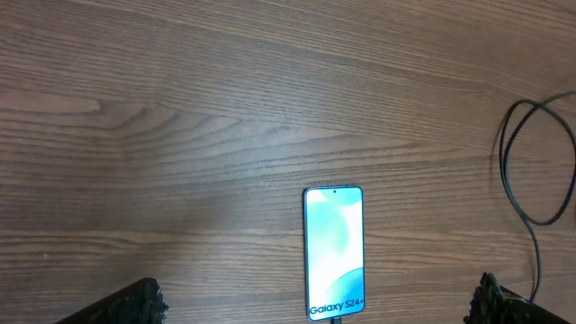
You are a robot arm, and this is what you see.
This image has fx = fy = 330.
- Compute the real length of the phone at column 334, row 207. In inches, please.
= 6.2
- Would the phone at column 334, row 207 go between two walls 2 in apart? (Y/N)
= N.
